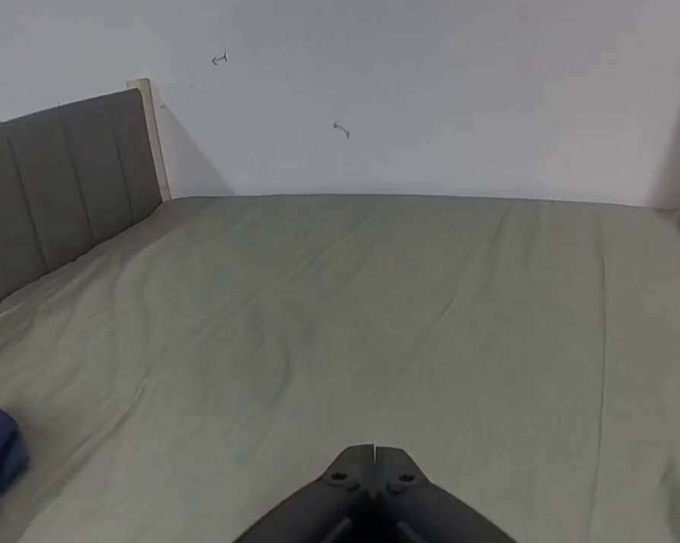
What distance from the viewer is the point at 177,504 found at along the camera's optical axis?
1.085 ft

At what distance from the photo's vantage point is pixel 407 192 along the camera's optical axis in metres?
1.11

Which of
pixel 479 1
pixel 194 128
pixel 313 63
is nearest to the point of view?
pixel 479 1

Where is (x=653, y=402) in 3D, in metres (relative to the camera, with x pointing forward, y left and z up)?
(0.366, -0.332, -0.142)

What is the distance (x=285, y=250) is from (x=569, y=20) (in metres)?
0.83

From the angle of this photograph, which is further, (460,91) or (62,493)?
(460,91)

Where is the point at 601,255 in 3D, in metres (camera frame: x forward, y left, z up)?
(0.685, -0.472, 0.030)

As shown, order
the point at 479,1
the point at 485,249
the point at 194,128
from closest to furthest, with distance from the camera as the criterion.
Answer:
1. the point at 485,249
2. the point at 479,1
3. the point at 194,128

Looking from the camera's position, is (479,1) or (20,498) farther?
(479,1)

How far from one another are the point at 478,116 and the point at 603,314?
62.1 centimetres

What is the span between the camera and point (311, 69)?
1.03 metres

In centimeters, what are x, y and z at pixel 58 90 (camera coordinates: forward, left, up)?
(127.6, 103.5, 65.4)

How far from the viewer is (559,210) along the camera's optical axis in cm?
89.3

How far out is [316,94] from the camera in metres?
1.06

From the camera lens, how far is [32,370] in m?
0.52

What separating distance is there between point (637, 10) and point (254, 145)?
1058 millimetres

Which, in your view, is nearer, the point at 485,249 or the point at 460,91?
the point at 485,249

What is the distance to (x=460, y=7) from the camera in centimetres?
85.7

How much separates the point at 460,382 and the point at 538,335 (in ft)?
0.45

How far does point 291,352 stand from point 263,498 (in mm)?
212

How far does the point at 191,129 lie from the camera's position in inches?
47.26

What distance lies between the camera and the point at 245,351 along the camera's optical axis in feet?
1.75

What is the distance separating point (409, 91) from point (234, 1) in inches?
21.15
